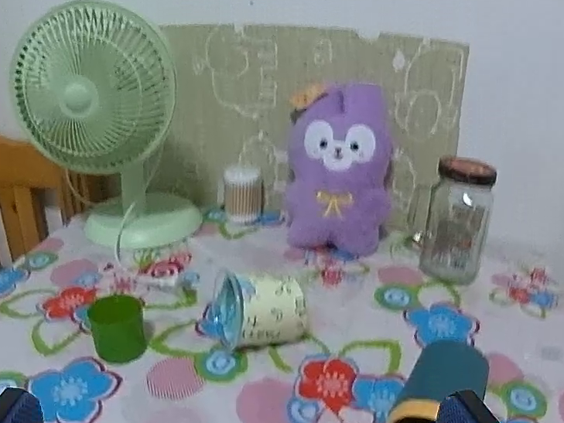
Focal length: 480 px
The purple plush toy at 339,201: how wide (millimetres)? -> About 126 mm.
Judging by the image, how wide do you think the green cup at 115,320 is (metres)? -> About 0.05 m.
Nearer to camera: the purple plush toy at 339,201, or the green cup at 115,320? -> The green cup.
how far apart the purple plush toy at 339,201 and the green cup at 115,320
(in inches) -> About 12 in.
